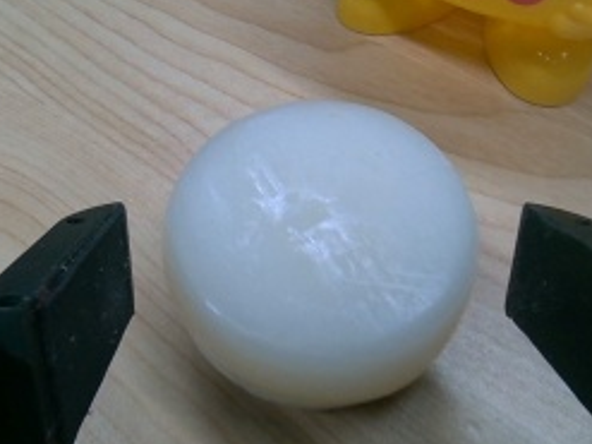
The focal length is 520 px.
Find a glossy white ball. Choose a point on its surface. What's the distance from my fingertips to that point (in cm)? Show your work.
Where the fingertips would meet: at (318, 246), depth ≈ 11.2 cm
Glossy white ball: at (322, 250), depth ≈ 9.7 cm
Forward = object depth - fingertip depth = 9.7 - 11.2 = -1.5 cm
Right of the fingertips ≈ 0.0 cm
Down from the fingertips ≈ 0.0 cm
Total distance = √(forward² + right² + down²) = √((-1.5)² + 0.0² + 0.0²) = 1.5 cm
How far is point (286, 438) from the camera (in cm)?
11.6
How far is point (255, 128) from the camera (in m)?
0.113
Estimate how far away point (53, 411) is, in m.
0.067
